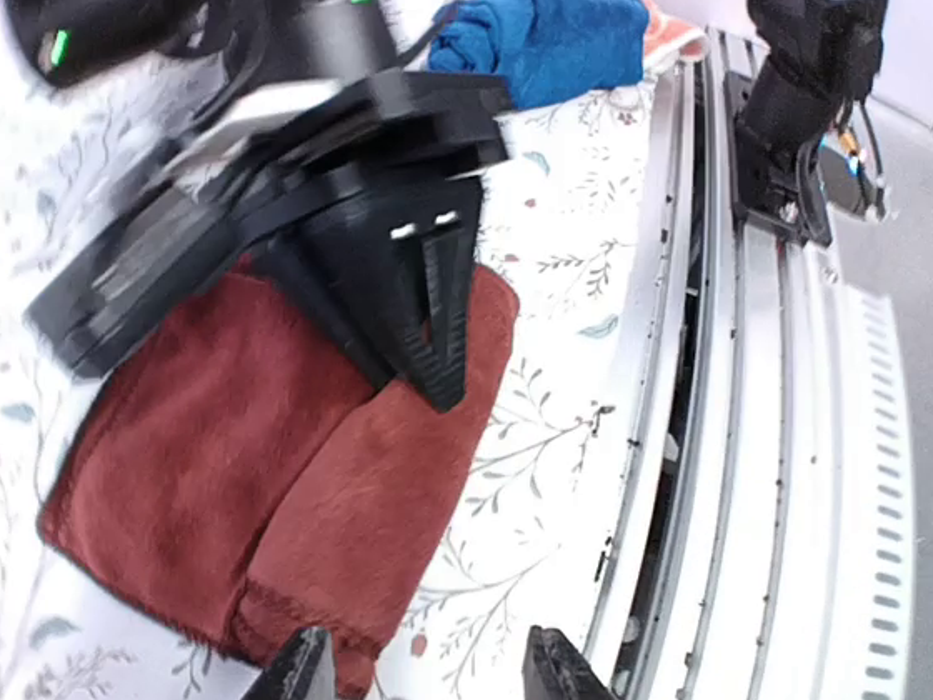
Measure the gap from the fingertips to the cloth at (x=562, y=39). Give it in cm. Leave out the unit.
35.5

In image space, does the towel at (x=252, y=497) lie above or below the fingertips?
above

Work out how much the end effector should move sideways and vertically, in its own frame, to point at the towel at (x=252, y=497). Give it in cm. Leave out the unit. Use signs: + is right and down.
-6.4, 4.0

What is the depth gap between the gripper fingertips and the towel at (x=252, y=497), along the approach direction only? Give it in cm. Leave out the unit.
9.3

